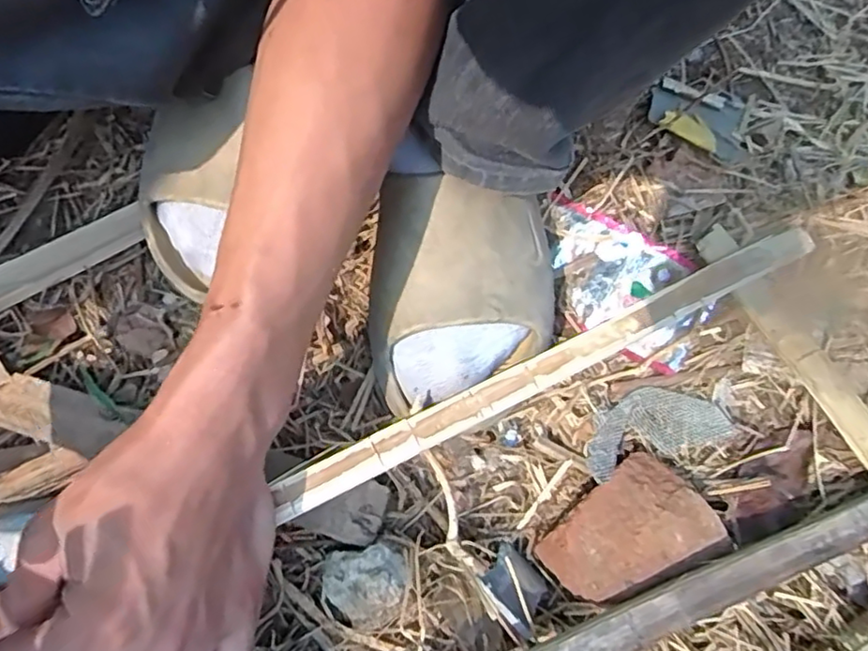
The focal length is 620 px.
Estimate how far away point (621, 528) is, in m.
0.31
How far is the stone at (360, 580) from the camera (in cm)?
31.7
